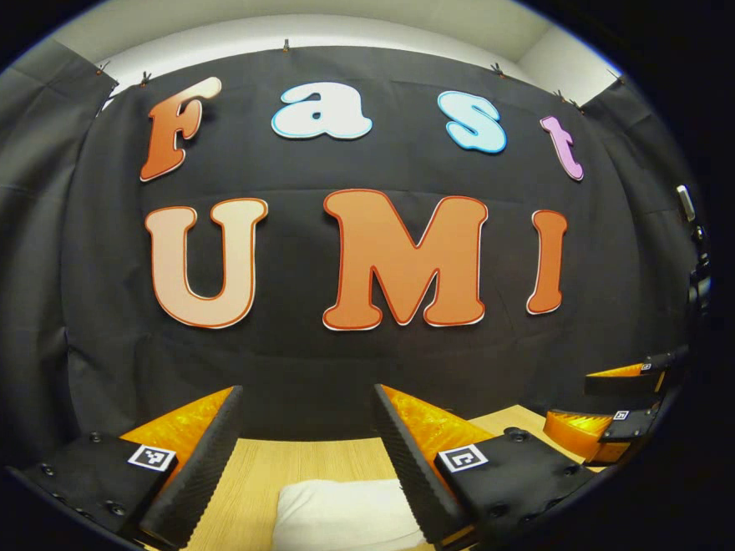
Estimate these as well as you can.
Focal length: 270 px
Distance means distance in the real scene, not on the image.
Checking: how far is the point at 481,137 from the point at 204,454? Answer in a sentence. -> I get 32.4in.
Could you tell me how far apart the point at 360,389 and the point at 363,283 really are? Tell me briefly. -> About 10.9in, straight-line.
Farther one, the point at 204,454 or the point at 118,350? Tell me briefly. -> Farther: the point at 118,350
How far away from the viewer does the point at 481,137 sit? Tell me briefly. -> Depth: 23.4in.
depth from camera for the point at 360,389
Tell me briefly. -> Estimated at 22.0in.
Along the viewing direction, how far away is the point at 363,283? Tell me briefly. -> Roughly 20.7in.
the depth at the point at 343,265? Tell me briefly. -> Looks like 20.4in.
